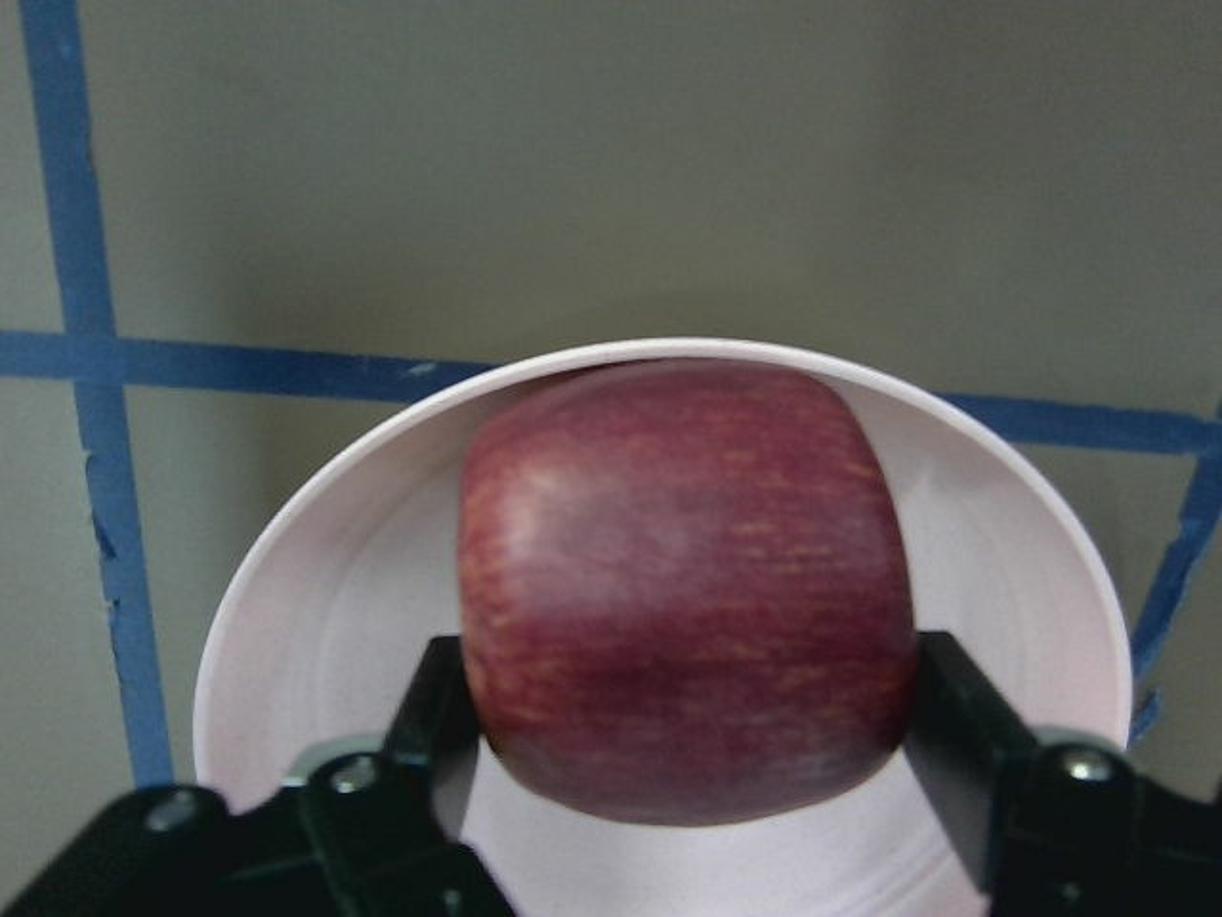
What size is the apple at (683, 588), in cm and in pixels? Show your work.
Actual size ≈ 7.2 cm
Endpoints: (661, 359), (707, 823)
Size in pixels = √((707 − 661)² + (823 − 359)²) = 466 px
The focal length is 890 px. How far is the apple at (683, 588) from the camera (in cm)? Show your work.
Depth = focal length × actual size ÷ size in pixels = 890 × 7.2 ÷ 466 = 13.8 cm
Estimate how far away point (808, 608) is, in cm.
12.7
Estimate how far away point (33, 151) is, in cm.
16.4
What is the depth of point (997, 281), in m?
0.18
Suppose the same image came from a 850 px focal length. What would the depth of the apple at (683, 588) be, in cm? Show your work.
Depth = focal length × actual size ÷ size in pixels = 850 × 7.2 ÷ 466 = 13.1 cm
